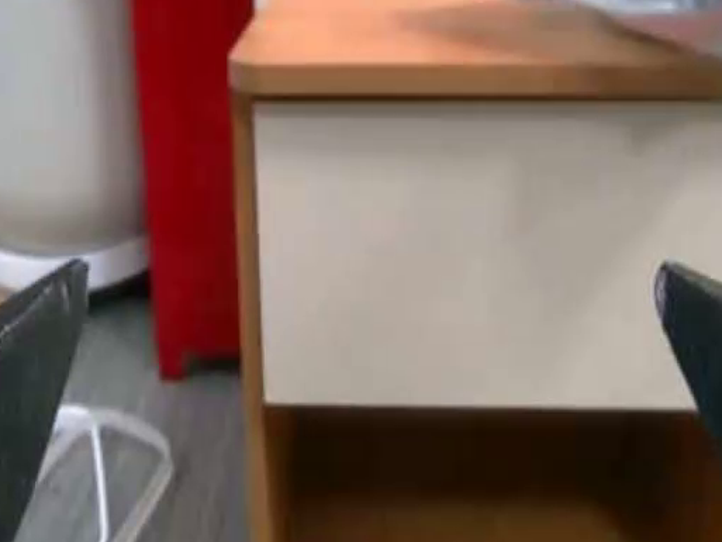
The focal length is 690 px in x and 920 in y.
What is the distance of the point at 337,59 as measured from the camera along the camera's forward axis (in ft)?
1.19

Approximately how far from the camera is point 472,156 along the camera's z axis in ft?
1.25

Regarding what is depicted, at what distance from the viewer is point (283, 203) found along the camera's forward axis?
0.39m

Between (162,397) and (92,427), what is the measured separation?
4.06 inches

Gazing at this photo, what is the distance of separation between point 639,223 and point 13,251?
0.93 meters

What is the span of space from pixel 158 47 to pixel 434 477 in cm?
49.6

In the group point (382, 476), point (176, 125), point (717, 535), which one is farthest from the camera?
point (176, 125)

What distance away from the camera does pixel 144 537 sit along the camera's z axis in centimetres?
73.9

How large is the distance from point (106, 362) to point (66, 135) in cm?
25.2

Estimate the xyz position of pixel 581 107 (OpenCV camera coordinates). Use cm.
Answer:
(11.5, -6.4, 37.2)

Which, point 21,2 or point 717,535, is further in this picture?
point 21,2

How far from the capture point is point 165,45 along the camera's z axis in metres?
0.82

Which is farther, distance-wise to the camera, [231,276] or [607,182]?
[231,276]

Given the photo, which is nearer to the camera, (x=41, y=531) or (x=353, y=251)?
(x=353, y=251)

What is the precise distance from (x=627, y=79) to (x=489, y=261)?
3.96 inches

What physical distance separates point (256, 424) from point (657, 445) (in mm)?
458

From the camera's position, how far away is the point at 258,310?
1.352 ft

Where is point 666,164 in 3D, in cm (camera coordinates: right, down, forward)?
(16.3, -4.3, 38.4)

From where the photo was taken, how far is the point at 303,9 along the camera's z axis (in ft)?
1.66

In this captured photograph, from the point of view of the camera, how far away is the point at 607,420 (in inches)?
31.80

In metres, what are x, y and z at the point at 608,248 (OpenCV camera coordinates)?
(0.138, -0.009, 0.399)

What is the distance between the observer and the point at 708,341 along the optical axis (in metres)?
0.11

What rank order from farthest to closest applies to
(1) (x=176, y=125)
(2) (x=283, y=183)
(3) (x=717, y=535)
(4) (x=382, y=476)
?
(1) (x=176, y=125) > (4) (x=382, y=476) > (3) (x=717, y=535) > (2) (x=283, y=183)
